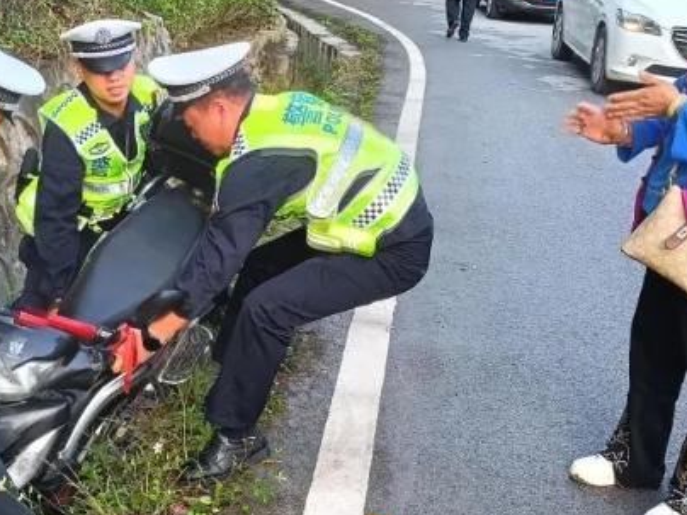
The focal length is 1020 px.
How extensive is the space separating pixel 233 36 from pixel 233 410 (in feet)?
18.9

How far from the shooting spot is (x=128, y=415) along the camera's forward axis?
320cm

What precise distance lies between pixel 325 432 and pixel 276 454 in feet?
0.81

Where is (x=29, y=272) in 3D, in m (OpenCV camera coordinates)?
(-1.10, 0.05, 3.54)

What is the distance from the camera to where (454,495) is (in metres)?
3.28

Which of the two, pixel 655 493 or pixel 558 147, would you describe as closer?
pixel 655 493

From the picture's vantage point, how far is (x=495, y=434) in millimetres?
3696

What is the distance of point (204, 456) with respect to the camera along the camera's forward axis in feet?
10.6

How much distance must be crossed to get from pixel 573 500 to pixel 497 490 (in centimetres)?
24

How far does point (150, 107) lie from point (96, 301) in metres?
1.18

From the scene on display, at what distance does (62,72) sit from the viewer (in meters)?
5.00

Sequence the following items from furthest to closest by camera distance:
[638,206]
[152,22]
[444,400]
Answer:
[152,22] → [444,400] → [638,206]

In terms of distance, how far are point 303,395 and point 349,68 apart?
21.6 feet

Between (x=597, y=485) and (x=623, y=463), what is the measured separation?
110mm

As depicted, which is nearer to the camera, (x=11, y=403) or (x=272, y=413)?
(x=11, y=403)

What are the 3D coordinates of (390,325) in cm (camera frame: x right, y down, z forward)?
(21, 31, 459)

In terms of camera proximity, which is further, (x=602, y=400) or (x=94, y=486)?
(x=602, y=400)

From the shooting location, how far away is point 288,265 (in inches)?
148

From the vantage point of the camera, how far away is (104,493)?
9.75ft

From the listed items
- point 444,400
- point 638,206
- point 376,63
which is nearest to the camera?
point 638,206

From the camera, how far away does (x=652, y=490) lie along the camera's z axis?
3.41 meters

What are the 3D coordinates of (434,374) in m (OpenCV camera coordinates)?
(0.37, 0.48, 4.15)

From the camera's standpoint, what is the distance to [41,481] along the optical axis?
2732 mm
